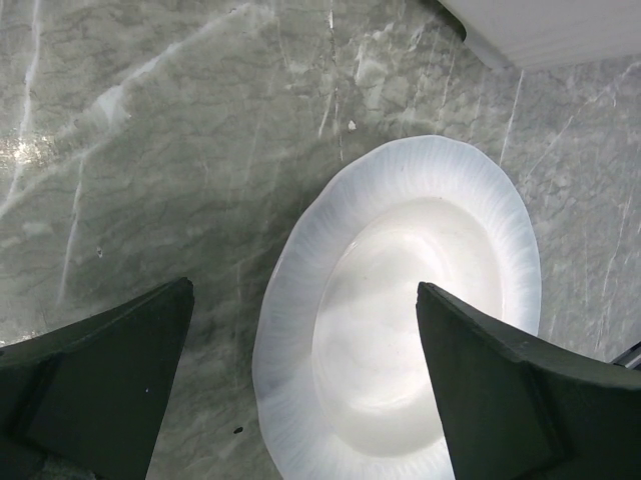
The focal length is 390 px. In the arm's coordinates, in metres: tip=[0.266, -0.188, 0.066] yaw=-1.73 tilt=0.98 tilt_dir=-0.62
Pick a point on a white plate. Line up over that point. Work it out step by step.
White plate: at (424, 209)
Spot straight below the gripper: (284, 283)
Gap right in the picture ≈ 0.093 m
Gap up in the picture ≈ 0.034 m
Picture right, in the arm's axes = (cos(yaw), sin(yaw)) = (cos(-1.73), sin(-1.73)) = (-0.159, -0.987)
Picture up, in the arm's axes = (-sin(yaw), cos(yaw)) = (0.987, -0.159)
Move = gap right · picture right + gap up · picture up = 0.093 · (-0.159, -0.987) + 0.034 · (0.987, -0.159) = (0.019, -0.097) m
New position = tip + move = (0.266, -0.188) + (0.019, -0.097) = (0.285, -0.285) m
Distance to move = √(0.019² + (-0.097)²) = 0.099 m
Already lined up (within 0.02 m)? 0.099 ≥ 0.02, so no
